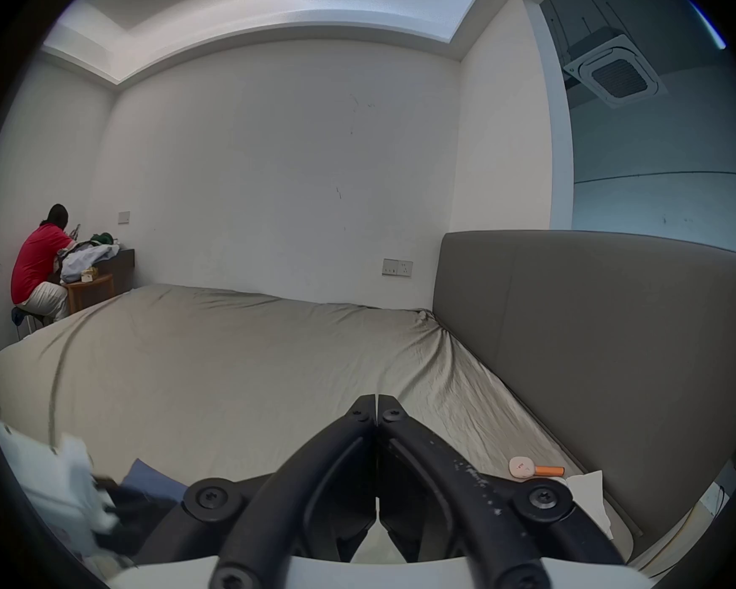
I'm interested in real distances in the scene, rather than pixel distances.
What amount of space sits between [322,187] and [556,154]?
1.170 meters

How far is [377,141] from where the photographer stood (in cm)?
124.0

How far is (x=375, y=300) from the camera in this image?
57.11 inches

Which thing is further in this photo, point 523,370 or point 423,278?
point 423,278

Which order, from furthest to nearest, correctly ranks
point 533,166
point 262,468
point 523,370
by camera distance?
1. point 533,166
2. point 523,370
3. point 262,468

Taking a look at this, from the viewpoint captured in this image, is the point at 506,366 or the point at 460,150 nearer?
the point at 506,366

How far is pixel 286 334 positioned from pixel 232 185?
3.376ft

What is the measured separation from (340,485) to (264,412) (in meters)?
0.518

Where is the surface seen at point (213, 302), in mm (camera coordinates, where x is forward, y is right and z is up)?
(1145, -853, -42)

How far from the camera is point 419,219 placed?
135.7 cm

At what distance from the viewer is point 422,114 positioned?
120.6cm

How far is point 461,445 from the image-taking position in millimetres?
426

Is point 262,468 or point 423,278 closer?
point 262,468

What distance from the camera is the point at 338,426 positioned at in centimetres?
8.1

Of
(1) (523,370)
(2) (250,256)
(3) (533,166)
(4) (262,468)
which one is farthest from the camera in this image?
(2) (250,256)

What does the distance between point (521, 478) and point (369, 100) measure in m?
1.813

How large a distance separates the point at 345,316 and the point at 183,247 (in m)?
1.220

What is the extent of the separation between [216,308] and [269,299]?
0.325 metres

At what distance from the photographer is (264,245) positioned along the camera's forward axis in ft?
4.387

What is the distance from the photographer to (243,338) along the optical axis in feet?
2.669

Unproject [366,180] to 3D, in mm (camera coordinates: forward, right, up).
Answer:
(1291, -14, 661)

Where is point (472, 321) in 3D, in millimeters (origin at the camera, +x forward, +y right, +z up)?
(898, 421, -110)

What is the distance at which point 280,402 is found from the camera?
1.717 feet
